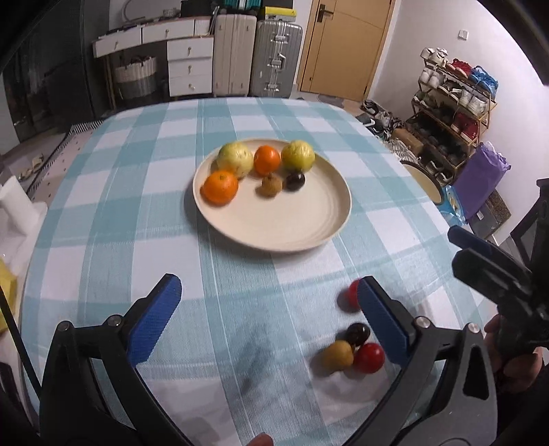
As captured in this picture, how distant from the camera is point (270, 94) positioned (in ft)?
5.358

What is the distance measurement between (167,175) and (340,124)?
1.450 ft

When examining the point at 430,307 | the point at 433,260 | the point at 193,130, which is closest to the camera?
the point at 430,307

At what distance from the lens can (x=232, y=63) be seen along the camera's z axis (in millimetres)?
1387

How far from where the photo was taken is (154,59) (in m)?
1.222

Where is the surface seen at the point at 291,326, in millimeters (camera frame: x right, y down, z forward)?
(21, 109, 185)

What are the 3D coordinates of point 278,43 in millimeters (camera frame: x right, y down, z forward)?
(72, -1364, 1254)

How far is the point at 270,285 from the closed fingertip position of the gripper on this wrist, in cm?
8.9

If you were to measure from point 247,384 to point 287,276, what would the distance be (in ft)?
0.399

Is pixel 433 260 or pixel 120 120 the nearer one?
pixel 433 260

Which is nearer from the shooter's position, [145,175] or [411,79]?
[145,175]

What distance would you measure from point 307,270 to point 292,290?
31 millimetres

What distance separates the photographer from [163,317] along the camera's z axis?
8.2 cm

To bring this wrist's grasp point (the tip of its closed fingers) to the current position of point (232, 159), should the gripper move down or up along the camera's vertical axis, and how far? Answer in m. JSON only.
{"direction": "up", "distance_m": 0.108}

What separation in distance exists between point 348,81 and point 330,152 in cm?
256.9

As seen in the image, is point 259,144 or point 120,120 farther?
point 120,120

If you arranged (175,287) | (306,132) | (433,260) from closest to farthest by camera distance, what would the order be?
(175,287) < (433,260) < (306,132)

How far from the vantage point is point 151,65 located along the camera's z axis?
1.222 metres

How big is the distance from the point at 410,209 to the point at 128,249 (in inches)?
17.52

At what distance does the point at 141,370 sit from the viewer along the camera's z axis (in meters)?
0.127

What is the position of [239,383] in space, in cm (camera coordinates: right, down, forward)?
(-2.7, 14.9, 14.1)

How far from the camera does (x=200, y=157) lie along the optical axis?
1.077ft

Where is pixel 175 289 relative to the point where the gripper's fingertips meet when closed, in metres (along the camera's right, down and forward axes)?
(-0.050, 0.004, -0.032)

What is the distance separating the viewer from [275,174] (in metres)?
0.314

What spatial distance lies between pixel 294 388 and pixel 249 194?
240 millimetres

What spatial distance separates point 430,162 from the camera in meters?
1.342

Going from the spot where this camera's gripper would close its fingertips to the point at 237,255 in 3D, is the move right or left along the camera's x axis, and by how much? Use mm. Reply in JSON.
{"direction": "left", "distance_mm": 35}
